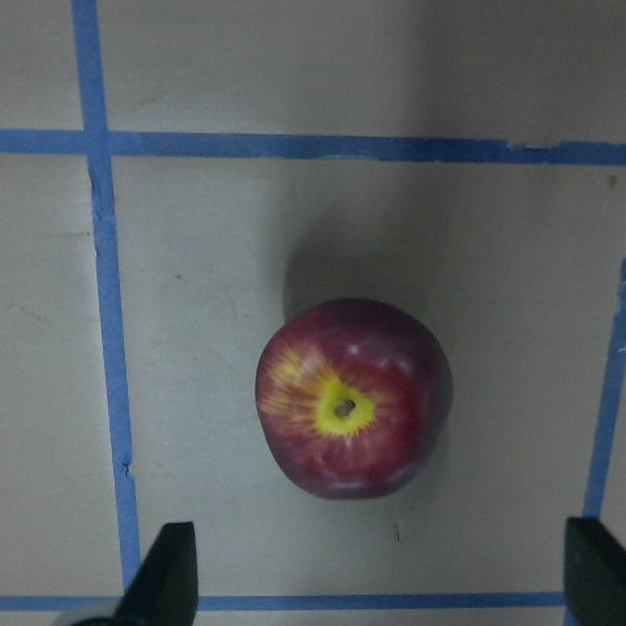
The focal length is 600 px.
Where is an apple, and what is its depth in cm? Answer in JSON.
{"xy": [354, 377], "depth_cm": 21.2}
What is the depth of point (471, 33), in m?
0.25
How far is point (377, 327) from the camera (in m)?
0.22
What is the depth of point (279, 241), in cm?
27.0
